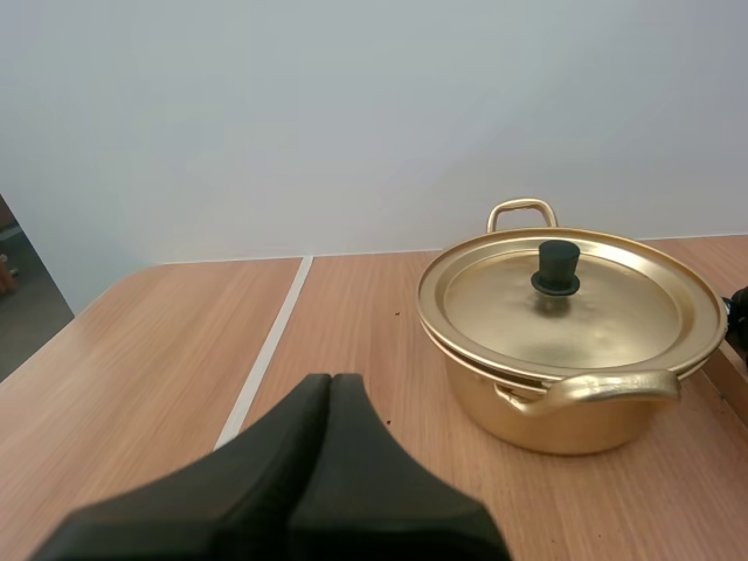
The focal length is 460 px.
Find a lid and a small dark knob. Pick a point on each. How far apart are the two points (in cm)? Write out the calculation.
Lid: at (590, 300), depth ≈ 25.9 cm
Small dark knob: at (556, 279), depth ≈ 26.3 cm
Offset across the image ≈ 2.2 cm
Depth offset = 26.3 - 25.9 = 0.4 cm
Distance = sqrt(offset across the image^2 + depth offset^2) = sqrt(2.2^2 + 0.4^2) = 2.2 cm
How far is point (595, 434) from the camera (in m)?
0.235
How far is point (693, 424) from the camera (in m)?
0.267
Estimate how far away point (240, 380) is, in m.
0.342
